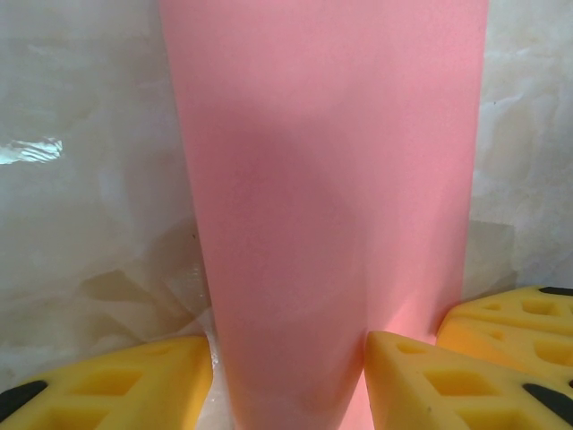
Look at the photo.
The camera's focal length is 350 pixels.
Measured from the camera, the paper located at [331, 179] is 8 cm away.
The spot at pixel [158, 217] has a depth from the camera of 8 cm.
The distance between the lens and the spot at pixel [440, 327] is 11 cm.
Between the spot at pixel [166, 238] and the spot at pixel [503, 105], the one closer to the camera is the spot at pixel [166, 238].
The camera sees the spot at pixel [463, 77] at a depth of 9 cm.
Measured from the camera, the spot at pixel [436, 140] is 9 cm away.
The spot at pixel [304, 193] has a depth from the camera of 8 cm.
